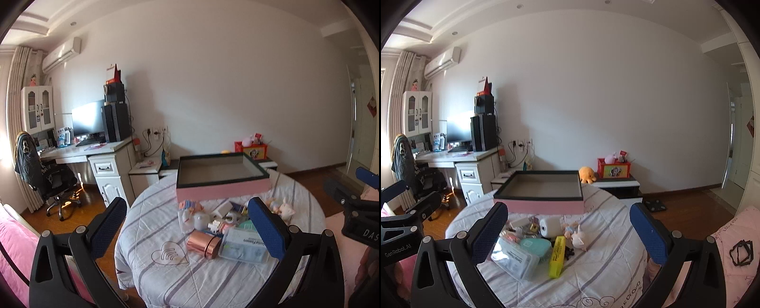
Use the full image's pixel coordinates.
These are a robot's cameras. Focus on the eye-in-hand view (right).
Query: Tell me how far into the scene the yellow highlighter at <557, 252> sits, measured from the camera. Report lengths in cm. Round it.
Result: 25 centimetres
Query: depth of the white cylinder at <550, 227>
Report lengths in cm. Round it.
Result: 30 centimetres
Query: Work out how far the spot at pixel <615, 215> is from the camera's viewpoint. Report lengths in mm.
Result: 390 millimetres
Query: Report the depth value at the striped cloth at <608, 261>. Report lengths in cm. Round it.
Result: 24 centimetres
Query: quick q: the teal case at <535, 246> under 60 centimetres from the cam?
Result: yep
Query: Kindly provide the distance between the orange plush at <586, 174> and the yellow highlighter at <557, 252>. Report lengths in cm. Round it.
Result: 113 centimetres
